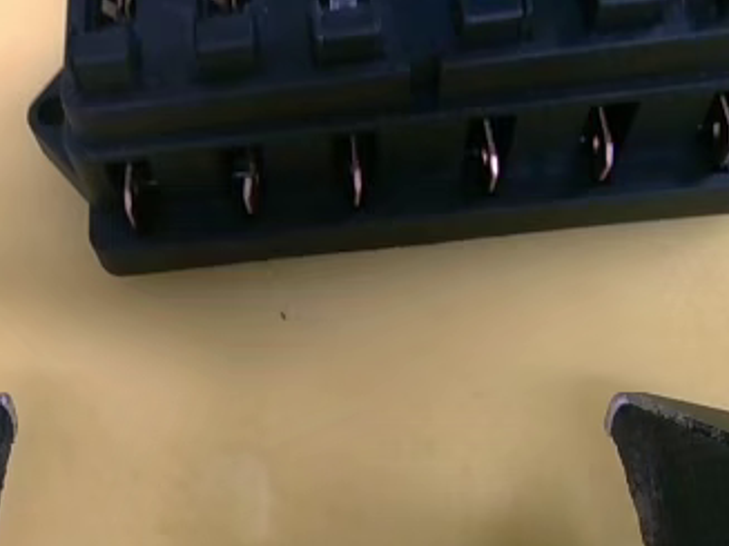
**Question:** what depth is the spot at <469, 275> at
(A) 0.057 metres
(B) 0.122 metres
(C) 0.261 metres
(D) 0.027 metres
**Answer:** (B) 0.122 metres

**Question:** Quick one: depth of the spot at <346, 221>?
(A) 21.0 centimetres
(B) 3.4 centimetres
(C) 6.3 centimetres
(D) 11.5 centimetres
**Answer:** (D) 11.5 centimetres

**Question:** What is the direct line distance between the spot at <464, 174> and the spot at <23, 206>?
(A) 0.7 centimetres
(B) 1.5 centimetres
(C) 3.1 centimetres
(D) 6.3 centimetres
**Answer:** (D) 6.3 centimetres

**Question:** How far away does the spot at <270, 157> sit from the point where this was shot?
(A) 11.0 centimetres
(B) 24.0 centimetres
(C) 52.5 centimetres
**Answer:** (A) 11.0 centimetres

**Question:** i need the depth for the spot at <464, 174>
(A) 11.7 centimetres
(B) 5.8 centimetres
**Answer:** (A) 11.7 centimetres

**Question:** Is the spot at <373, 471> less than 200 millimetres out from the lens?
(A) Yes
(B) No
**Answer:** (A) Yes

